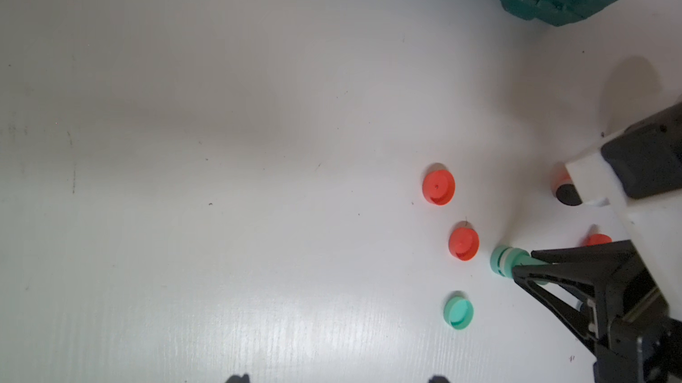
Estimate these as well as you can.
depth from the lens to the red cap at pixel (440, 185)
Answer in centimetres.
Approximately 24 cm
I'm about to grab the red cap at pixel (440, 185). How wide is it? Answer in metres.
Approximately 0.03 m
